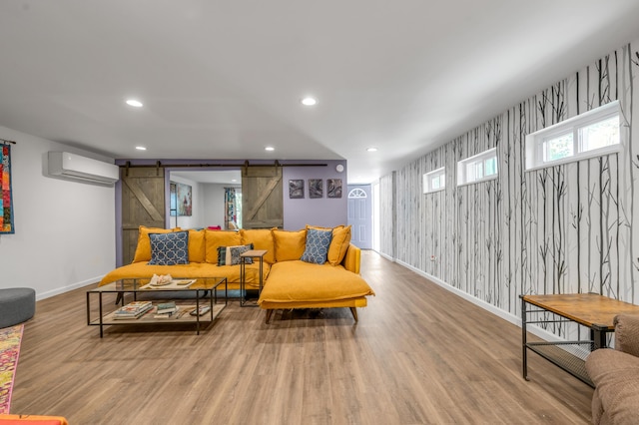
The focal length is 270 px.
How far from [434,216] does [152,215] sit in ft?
17.6

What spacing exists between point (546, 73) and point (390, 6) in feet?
5.25

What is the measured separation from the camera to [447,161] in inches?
171

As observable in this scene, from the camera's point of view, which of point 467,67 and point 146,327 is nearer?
point 467,67

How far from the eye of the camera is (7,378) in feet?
3.52

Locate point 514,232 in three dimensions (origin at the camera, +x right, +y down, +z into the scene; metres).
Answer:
(2.07, 0.22, 2.91)

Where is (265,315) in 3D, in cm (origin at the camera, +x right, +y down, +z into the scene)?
(-62, 119, 315)

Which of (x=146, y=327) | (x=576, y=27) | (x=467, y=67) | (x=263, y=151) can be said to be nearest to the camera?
(x=576, y=27)

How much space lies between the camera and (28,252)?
12.2ft

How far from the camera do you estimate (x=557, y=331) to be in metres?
2.37

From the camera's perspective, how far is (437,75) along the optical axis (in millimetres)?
2260

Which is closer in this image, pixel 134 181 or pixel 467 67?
pixel 467 67

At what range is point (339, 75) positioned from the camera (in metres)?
2.26

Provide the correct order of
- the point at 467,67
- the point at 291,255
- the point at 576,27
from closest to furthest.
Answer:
the point at 576,27 < the point at 467,67 < the point at 291,255

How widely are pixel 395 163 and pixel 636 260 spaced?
4435 millimetres

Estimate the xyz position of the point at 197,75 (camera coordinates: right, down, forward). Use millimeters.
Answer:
(-1007, -1130, 2260)

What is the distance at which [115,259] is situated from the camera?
5309mm

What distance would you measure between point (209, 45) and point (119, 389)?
2.38 m

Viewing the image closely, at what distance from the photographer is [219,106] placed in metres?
2.91

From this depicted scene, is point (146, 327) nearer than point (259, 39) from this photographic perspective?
No

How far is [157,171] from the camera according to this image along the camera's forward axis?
17.8 ft

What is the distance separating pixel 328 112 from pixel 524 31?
181cm

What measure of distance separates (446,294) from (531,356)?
1779 mm
